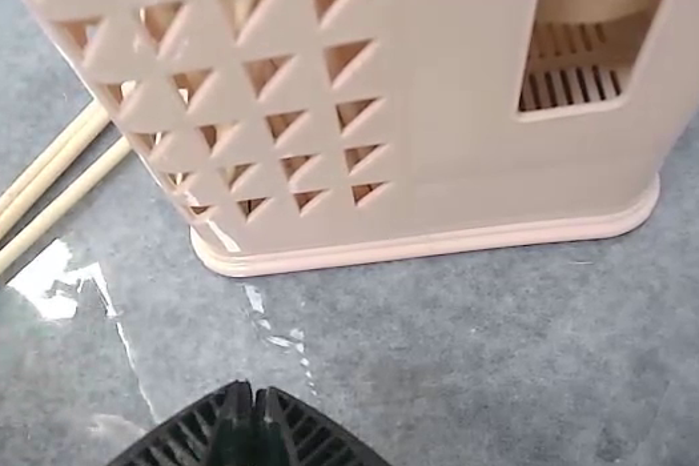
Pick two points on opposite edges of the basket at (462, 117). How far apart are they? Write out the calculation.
Actual span: about 13.0 cm
Edge pixels: (121, 130), (682, 130)
Apparent span = 682 - 121 = 561 px
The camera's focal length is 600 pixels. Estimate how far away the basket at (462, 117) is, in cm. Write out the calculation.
Distance from the camera = focal length * actual span / apparent span = 600 * 13.0 / 561 = 13.9 cm
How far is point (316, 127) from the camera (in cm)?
13.4
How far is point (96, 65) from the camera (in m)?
0.117
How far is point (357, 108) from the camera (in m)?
0.130
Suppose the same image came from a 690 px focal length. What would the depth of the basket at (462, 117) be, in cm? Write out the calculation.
Distance from the camera = focal length * actual span / apparent span = 690 * 13.0 / 561 = 16.0 cm
